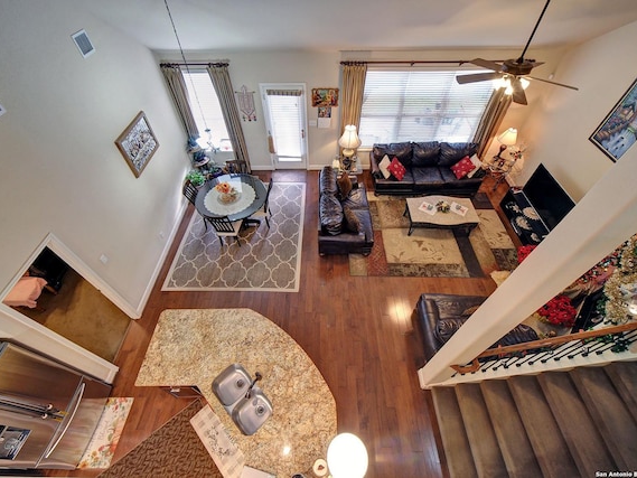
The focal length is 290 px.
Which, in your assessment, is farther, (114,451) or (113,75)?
(113,75)

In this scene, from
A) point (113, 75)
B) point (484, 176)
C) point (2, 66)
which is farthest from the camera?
point (484, 176)

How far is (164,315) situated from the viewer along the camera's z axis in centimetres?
302

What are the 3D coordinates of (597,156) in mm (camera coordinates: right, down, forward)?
(4559, -1351, 4417)

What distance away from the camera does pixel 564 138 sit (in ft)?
16.6

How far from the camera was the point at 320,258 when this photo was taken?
5231mm

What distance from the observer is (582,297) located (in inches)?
149

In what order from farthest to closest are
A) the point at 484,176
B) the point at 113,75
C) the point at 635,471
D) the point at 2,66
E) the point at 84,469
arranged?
the point at 484,176
the point at 113,75
the point at 84,469
the point at 2,66
the point at 635,471

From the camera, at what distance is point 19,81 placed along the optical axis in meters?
2.88

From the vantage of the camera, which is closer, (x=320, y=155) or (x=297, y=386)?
(x=297, y=386)

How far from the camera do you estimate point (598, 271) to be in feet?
11.8

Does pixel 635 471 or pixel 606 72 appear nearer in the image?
pixel 635 471

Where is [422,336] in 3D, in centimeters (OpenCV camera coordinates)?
(149, 138, 398)

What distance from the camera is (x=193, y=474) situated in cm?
330

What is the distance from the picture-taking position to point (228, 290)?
484cm

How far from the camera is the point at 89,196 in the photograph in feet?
12.0

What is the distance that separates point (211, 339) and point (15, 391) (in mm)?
1711

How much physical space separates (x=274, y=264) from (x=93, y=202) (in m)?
2.65

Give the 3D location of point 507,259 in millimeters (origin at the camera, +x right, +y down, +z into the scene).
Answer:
(3482, 370, 5053)

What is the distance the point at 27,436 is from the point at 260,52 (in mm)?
6079

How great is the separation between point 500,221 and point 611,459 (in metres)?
4.33

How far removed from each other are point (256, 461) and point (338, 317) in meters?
2.37

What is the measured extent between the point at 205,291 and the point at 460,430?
13.3 ft
